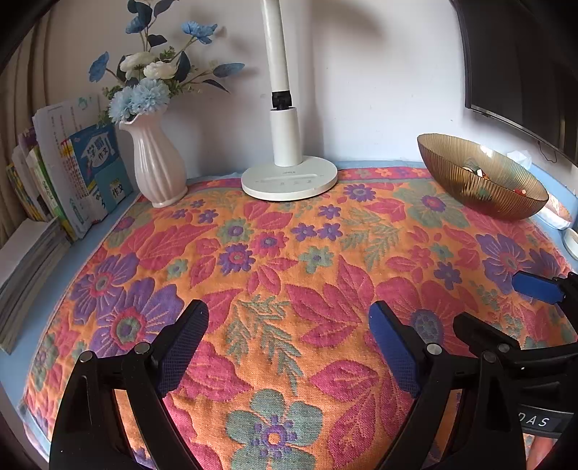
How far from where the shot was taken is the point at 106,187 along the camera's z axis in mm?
375

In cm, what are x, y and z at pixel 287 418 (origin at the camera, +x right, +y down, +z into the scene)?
(0.1, 10.5, 10.1)

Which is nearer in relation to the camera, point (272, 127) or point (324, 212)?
point (324, 212)

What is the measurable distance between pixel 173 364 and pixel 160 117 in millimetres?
353

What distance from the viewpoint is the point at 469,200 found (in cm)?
22.3

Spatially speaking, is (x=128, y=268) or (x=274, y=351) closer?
(x=274, y=351)

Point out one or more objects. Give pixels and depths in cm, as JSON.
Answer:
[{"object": "bowl", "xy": [469, 192], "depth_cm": 20.9}, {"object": "white desk lamp", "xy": [289, 176], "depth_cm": 33.1}]

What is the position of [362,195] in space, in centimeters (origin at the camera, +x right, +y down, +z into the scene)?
(10.8, -6.5, 29.7)

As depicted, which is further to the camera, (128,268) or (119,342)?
(128,268)

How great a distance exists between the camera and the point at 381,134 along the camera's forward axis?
40.2 cm

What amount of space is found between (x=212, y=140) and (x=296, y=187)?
24.5 cm

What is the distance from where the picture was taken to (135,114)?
0.761 ft

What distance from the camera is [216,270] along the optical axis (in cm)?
20.8

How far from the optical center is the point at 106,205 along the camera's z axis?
379 mm

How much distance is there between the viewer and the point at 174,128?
390 millimetres

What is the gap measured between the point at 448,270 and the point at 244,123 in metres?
0.42

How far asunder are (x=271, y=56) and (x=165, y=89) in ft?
0.55

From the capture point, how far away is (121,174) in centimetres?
42.5
